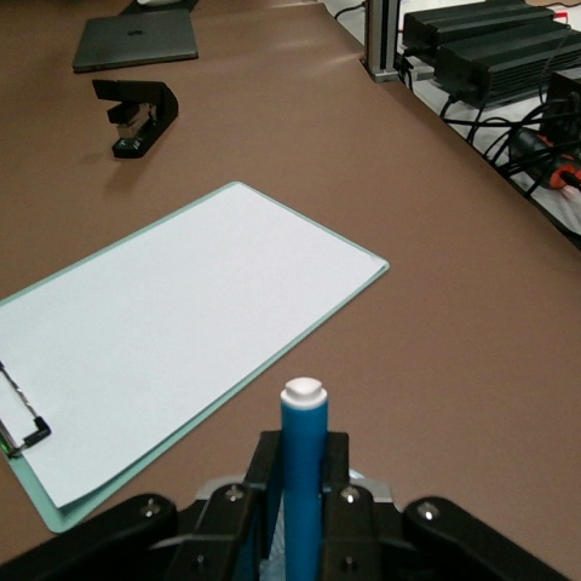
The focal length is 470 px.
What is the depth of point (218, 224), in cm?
47.0
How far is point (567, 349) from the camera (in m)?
0.35
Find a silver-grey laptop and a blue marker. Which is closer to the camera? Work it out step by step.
Silver-grey laptop: at (147, 36), depth ≈ 89.9 cm
Blue marker: at (303, 398), depth ≈ 14.7 cm
Compare the depths: 14.7 < 89.9
Answer: blue marker
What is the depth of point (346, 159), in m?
0.56
